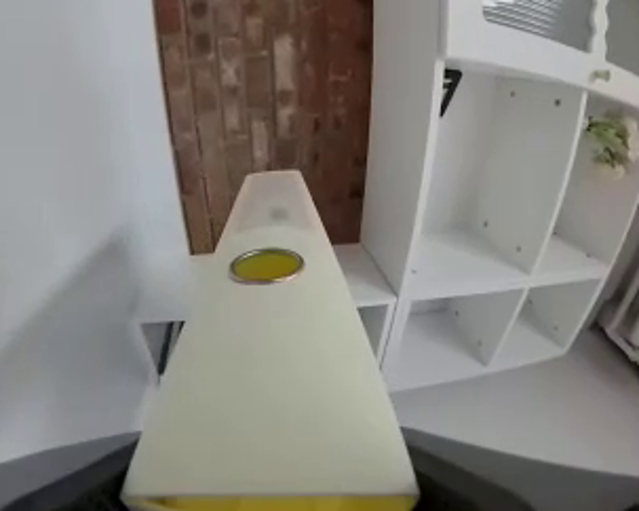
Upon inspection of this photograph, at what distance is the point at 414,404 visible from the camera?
3.545 ft

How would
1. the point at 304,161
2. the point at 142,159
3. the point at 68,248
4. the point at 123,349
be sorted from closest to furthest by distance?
the point at 68,248
the point at 123,349
the point at 142,159
the point at 304,161

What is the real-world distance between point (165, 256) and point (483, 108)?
0.809m

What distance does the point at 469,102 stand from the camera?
0.677m

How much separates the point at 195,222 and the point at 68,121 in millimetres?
449

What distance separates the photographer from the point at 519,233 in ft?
2.244

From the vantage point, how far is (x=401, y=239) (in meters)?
0.582

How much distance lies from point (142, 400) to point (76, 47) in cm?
61.1

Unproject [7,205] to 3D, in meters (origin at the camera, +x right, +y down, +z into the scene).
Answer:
(-0.304, -0.054, 0.224)

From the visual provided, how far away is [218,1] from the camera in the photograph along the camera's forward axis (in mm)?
536

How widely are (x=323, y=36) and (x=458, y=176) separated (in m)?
0.450

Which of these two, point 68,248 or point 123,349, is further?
point 123,349

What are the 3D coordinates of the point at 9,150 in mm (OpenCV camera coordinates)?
(-306, -112, 224)

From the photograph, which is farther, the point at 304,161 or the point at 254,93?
the point at 304,161

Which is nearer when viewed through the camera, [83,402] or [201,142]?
[83,402]

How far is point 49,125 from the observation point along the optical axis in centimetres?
28.6

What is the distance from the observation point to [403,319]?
638 mm

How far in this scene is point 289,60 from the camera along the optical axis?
630 millimetres

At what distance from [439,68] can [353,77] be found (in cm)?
30.4

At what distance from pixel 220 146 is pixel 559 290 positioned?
3.405 feet

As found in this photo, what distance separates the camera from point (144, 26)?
459mm

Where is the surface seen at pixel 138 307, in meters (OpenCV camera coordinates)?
(-0.338, 0.097, 0.533)

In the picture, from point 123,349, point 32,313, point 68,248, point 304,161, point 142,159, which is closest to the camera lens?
point 32,313
